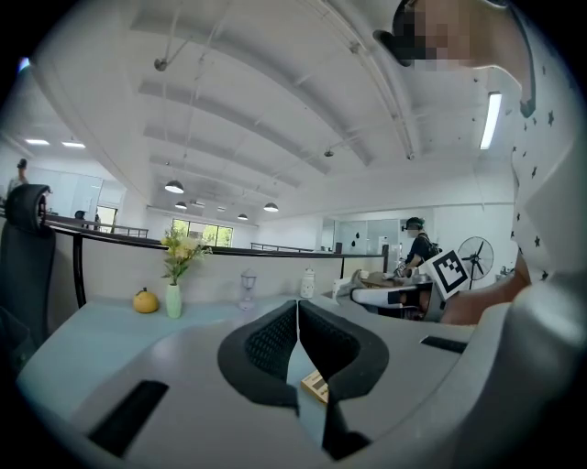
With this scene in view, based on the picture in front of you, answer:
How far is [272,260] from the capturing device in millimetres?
802

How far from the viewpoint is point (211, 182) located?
478.3 centimetres

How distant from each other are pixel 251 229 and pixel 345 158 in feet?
13.687

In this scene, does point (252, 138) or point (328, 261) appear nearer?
point (328, 261)

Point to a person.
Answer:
(419, 245)

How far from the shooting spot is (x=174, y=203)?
4.498m

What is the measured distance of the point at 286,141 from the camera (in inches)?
126.97

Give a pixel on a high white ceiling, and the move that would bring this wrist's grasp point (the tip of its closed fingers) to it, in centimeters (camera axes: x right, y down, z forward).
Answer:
(274, 110), offset (-40.0, -249.6, 214.3)

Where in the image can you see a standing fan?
[472,258]

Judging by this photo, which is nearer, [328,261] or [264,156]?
[328,261]

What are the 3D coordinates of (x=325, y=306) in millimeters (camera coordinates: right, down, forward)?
(170, 414, 698)

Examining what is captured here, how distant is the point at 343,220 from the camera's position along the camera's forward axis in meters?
5.450

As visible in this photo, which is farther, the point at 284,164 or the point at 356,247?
the point at 356,247

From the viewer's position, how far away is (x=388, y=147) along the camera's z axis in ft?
8.921

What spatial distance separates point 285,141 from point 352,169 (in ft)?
7.325

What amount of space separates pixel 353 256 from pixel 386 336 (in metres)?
1.160

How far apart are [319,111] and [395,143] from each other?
193.7cm

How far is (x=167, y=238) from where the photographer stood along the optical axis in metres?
0.387

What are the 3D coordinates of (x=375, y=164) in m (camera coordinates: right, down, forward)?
(2.310, -1.907, 3.387)

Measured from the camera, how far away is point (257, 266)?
0.734 metres
